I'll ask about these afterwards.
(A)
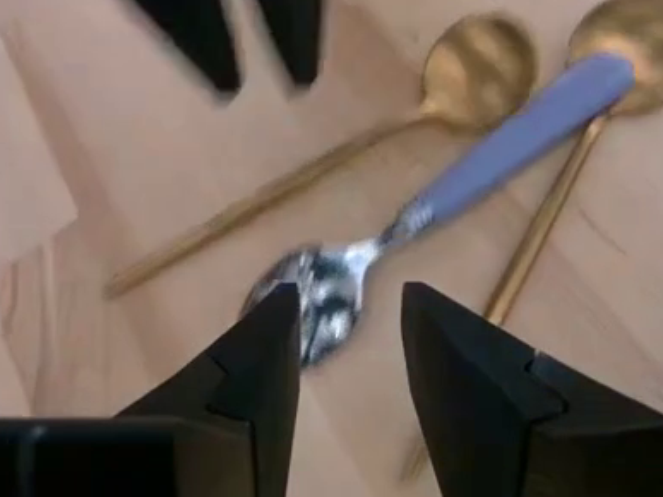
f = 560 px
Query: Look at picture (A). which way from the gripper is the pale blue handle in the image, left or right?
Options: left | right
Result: right
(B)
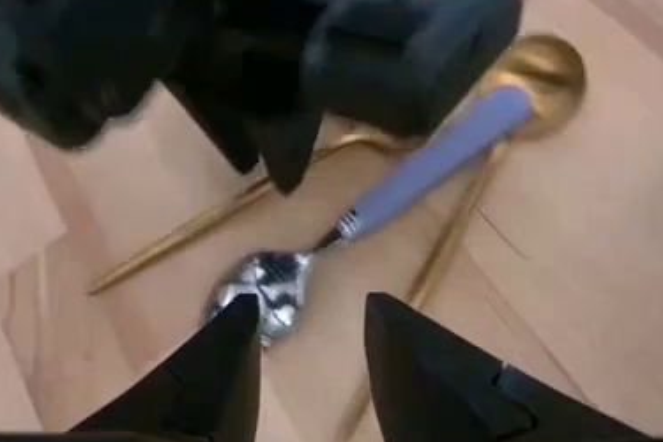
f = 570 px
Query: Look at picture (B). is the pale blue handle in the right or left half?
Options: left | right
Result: right
